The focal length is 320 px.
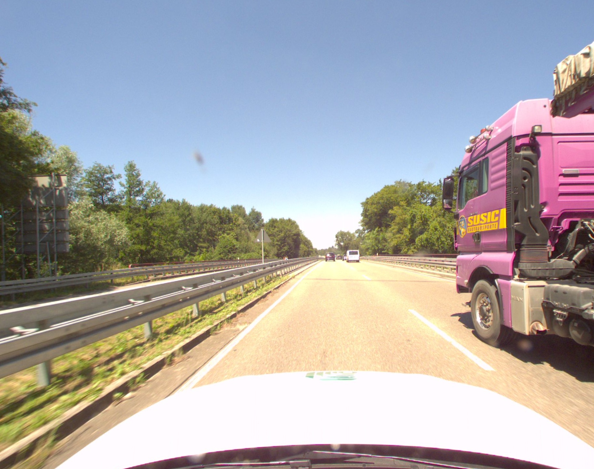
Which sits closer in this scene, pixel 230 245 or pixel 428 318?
pixel 428 318

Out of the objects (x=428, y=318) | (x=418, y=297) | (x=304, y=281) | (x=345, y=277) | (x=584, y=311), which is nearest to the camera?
(x=584, y=311)

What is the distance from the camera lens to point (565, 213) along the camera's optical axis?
3.27 m

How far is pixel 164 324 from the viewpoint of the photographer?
651 cm

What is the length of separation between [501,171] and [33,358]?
250 inches

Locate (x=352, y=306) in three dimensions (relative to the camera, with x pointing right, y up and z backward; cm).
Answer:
(148, -188, -820)

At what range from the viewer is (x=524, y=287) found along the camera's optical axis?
3.81m

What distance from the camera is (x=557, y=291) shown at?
3.21 meters

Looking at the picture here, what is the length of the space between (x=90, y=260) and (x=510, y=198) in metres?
29.9

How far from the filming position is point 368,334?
534cm

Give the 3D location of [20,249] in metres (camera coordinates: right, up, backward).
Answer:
(-18.33, -1.08, -23.09)

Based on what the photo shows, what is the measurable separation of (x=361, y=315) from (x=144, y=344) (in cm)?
426

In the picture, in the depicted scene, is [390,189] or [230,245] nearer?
[390,189]

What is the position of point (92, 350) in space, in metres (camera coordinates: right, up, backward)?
(-3.04, -1.73, -5.00)

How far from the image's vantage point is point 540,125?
362 centimetres

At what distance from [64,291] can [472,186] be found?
18.7 metres

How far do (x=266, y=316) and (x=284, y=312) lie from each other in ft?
1.93

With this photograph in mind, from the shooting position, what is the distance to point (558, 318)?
10.5 feet

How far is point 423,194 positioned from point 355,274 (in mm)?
43757

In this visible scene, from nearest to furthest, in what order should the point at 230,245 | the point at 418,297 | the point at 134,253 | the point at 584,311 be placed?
the point at 584,311 → the point at 418,297 → the point at 134,253 → the point at 230,245

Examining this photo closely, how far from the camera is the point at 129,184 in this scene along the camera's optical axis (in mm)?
53469

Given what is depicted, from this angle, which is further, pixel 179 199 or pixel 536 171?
pixel 179 199

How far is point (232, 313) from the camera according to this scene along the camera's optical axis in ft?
24.3
